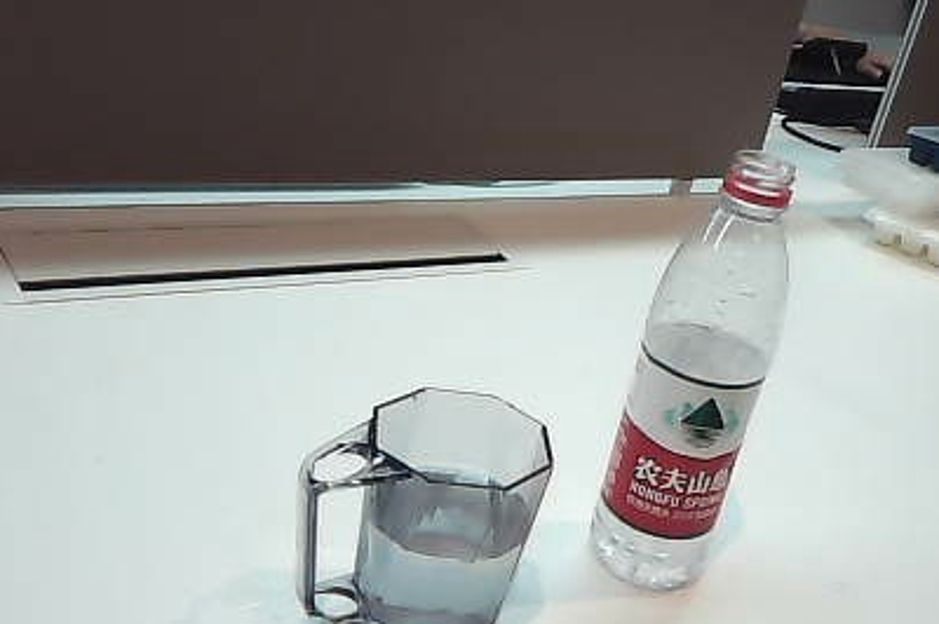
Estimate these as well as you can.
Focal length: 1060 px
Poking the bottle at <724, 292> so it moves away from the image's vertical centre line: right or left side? left
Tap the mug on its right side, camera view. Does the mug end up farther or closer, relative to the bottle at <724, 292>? farther
